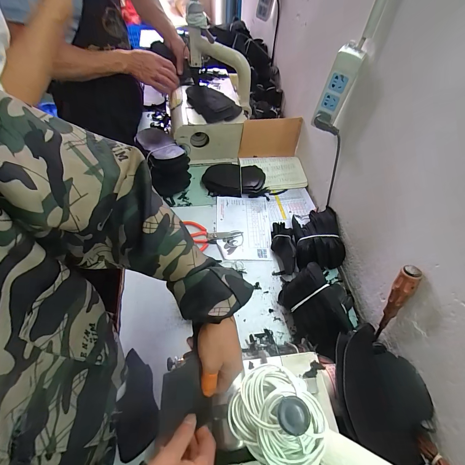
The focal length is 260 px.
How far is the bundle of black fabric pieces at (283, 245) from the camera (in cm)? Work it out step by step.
Edge pixels: (283, 222), (283, 275)
True size ≈ 13.4 cm
Size in the image = 275 - 222 = 53 px
Depth = focal length · true size / size in the image = 260 · 13.4 / 53 = 65.7 cm
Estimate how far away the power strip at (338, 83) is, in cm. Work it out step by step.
Edge pixels: (351, 41), (315, 126)
True size ≈ 19.9 cm
Size in the image = √((351 - 315)² + (126 - 41)²) = 92 px
Depth = focal length · true size / size in the image = 260 · 19.9 / 92 = 56.2 cm
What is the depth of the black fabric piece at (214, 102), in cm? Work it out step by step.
Edge pixels: (189, 86), (231, 120)
True size ≈ 16.5 cm
Size in the image = √((231 - 189)² + (120 - 86)²) = 54 px
Depth = focal length · true size / size in the image = 260 · 16.5 / 54 = 79.4 cm
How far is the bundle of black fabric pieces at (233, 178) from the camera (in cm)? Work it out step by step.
Edge pixels: (201, 178), (265, 181)
True size ≈ 19.2 cm
Size in the image = √((265 - 201)² + (181 - 178)²) = 64 px
Depth = focal length · true size / size in the image = 260 · 19.2 / 64 = 78.0 cm
